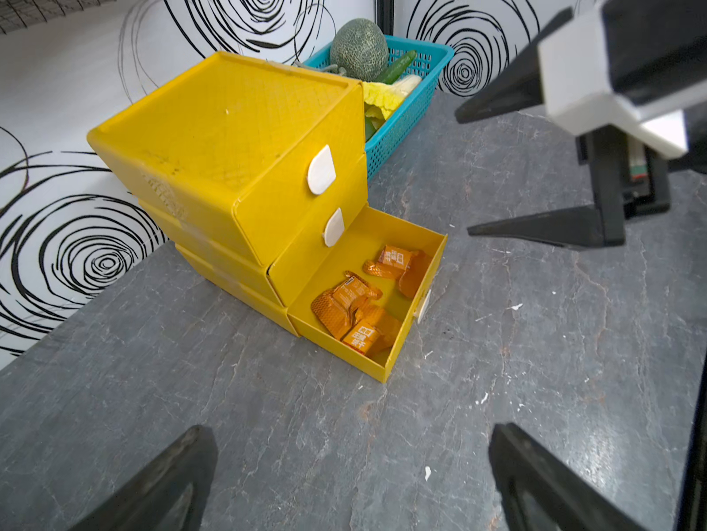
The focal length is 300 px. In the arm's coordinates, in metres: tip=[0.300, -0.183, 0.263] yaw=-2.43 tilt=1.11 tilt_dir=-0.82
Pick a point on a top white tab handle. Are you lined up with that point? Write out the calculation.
Top white tab handle: at (323, 172)
Spot straight below the gripper: (371, 481)
Error right in the picture ≈ -0.030 m
Error up in the picture ≈ 0.218 m
Picture right, in the arm's axes = (cos(yaw), sin(yaw)) = (cos(-2.43), sin(-2.43)) = (-0.757, -0.653)
Picture up, in the arm's axes = (-sin(yaw), cos(yaw)) = (0.653, -0.757)
Move = error right × picture right + error up × picture up = -0.030 × (-0.757, -0.653) + 0.218 × (0.653, -0.757) = (0.165, -0.145) m
Goal = tip + move = (0.300, -0.183) + (0.165, -0.145) = (0.465, -0.328) m
Distance to move = √(0.165² + (-0.145)²) = 0.220 m
Lined up (within 0.02 m)? 0.220 ≥ 0.02, so no
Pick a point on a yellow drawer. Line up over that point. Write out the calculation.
Yellow drawer: at (210, 150)
Spot straight below the gripper: (371, 481)
Error right in the picture ≈ -0.124 m
Error up in the picture ≈ 0.215 m
Picture right, in the arm's axes = (cos(yaw), sin(yaw)) = (cos(-2.43), sin(-2.43)) = (-0.757, -0.653)
Picture up, in the arm's axes = (-sin(yaw), cos(yaw)) = (0.653, -0.757)
Move = error right × picture right + error up × picture up = -0.124 × (-0.757, -0.653) + 0.215 × (0.653, -0.757) = (0.234, -0.082) m
Goal = tip + move = (0.300, -0.183) + (0.234, -0.082) = (0.534, -0.265) m
Distance to move = √(0.234² + (-0.082)²) = 0.248 m
Lined up to begin with (within 0.02 m)? 0.248 ≥ 0.02, so no
